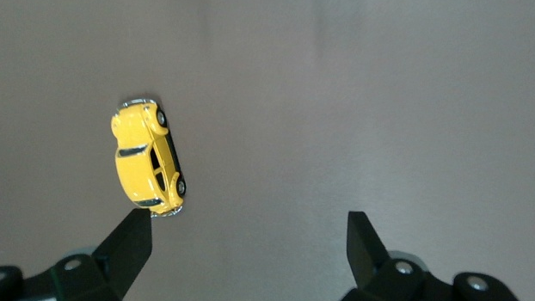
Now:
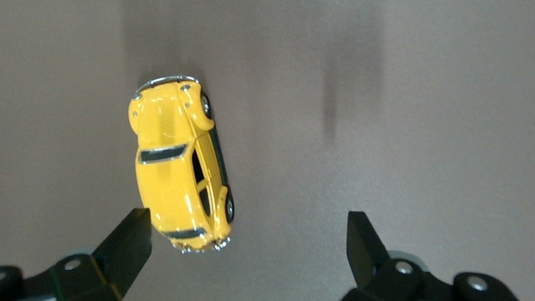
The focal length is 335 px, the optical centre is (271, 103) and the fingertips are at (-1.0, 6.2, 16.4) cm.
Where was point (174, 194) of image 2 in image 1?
[140, 176]
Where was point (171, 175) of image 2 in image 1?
[137, 164]
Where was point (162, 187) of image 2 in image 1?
[133, 172]
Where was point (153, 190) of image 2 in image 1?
[127, 174]
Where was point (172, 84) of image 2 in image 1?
[138, 106]
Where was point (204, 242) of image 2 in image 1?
[164, 209]
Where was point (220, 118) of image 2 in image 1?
[173, 126]
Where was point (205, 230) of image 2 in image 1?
[162, 200]
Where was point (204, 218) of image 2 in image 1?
[160, 192]
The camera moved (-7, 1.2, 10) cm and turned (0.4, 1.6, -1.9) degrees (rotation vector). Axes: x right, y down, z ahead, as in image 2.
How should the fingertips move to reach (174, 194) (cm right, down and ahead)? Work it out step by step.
Same point in image 1: (140, 176)
Lens distortion: small
Corrected for the turn = (140, 176) rotated by (-0.4, -1.6, 1.9) degrees = (126, 175)
Disparity in x = 126 - 174 = -48 px
Pixels from centre = 126 - 271 = -145 px
Depth = (focal length * move right - pixels from centre * move ahead) / disparity = (335 * (-7) - (-145) * 10) / (-48) = (-2345 - (-1450)) / (-48) = -895 / (-48) = 18.6 cm
Right of the camera = (x - centre x) * depth / focal length = (174 - 271) * 18.6 / 335 = -5.4 cm
Down from the camera = (y - centre y) * depth / focal length = (194 - 103) * 18.6 / 335 = 5.1 cm
Offset = (right, down, depth) - fingertips = (-5.4, 5.1, 18.6) - (-1.0, 6.2, 16.4) = (-4.4, -1.1, 2.2) cm
Between the fingers? no
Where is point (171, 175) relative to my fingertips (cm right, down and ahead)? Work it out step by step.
Same point in image 1: (137, 164)
Lens distortion: small
Corrected for the turn = (137, 164) rotated by (-0.4, -1.6, 1.9) degrees = (124, 162)
Disparity in x = 124 - 171 = -47 px
Pixels from centre = 124 - 271 = -147 px
Depth = (focal length * move right - pixels from centre * move ahead) / disparity = (335 * (-7) - (-147) * 10) / (-47) = (-2345 - (-1470)) / (-47) = -875 / (-47) = 18.6 cm
Right of the camera = (x - centre x) * depth / focal length = (171 - 271) * 18.6 / 335 = -5.6 cm
Down from the camera = (y - centre y) * depth / focal length = (175 - 103) * 18.6 / 335 = 4.0 cm
Offset = (right, down, depth) - fingertips = (-5.6, 4.0, 18.6) - (-1.0, 6.2, 16.4) = (-4.6, -2.2, 2.2) cm
Between the fingers? no
